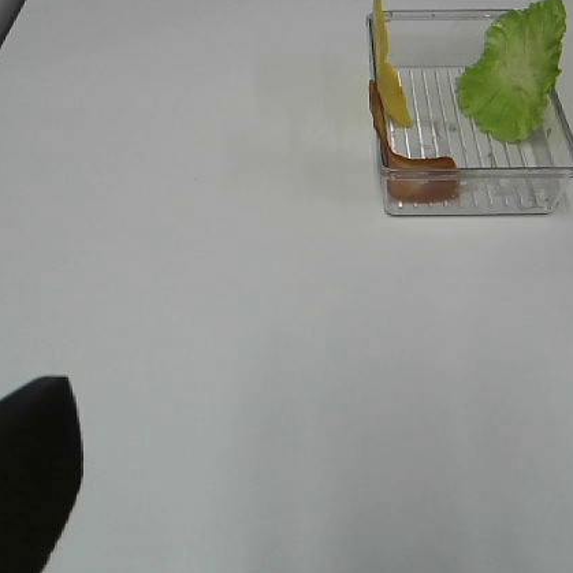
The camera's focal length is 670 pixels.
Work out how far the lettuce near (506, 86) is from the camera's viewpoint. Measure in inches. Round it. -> around 20 in
